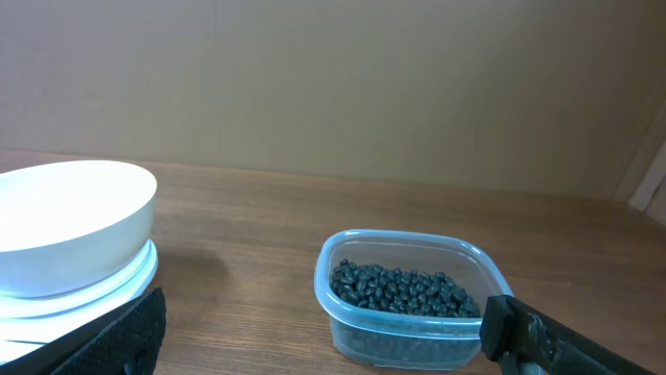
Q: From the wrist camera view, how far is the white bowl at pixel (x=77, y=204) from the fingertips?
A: Around 38.6 cm
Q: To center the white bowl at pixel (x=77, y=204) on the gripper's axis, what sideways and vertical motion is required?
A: Left 27.7 cm and down 9.8 cm
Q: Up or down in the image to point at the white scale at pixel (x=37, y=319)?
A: Down
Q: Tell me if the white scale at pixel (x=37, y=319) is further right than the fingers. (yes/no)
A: No
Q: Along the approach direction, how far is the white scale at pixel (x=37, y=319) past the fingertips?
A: Around 13.0 cm
